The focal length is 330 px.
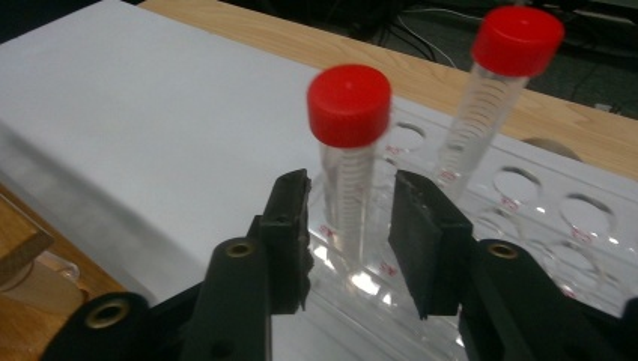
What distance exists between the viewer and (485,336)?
63 millimetres

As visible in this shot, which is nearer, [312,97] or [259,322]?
[259,322]

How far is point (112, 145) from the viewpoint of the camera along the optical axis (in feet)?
0.85

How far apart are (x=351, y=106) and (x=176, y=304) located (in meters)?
0.06

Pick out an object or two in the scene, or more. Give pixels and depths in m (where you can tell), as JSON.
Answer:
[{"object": "red-capped tube", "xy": [349, 158], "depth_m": 0.086}, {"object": "clear plastic rack", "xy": [542, 218]}]

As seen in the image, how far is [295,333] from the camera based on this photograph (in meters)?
0.16

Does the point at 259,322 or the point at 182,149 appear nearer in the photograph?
the point at 259,322

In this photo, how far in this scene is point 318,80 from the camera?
0.262 feet

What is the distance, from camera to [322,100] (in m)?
0.08

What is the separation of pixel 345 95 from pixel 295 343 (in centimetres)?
13.2

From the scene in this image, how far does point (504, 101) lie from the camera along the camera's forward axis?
0.341ft

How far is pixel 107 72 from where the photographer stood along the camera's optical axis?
326 millimetres

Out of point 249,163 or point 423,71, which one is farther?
point 423,71

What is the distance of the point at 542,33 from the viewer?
89 mm

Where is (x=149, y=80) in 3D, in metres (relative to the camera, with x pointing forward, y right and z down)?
(0.313, -0.162, -0.096)

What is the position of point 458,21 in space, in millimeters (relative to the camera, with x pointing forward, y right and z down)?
(1620, 696, -788)

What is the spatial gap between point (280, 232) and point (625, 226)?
0.23 meters

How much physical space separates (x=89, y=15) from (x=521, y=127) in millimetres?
509
